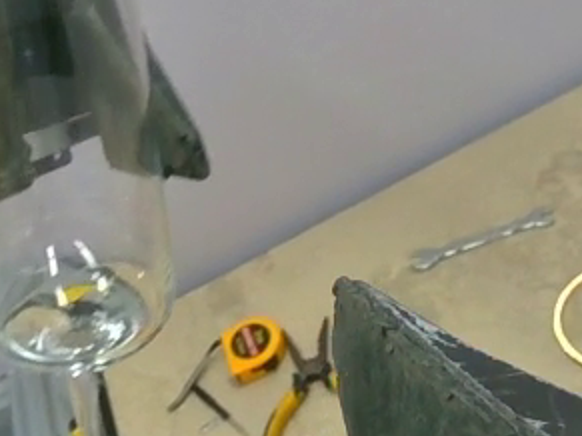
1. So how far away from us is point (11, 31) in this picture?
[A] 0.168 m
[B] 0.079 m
A
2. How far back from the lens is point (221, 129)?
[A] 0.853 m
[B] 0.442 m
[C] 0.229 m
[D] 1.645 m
A
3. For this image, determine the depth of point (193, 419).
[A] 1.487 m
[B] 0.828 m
B
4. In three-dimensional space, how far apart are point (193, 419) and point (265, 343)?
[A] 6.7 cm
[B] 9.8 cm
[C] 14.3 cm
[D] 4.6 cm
B
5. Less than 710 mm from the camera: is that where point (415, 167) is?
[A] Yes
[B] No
B
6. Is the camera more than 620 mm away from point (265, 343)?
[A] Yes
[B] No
A
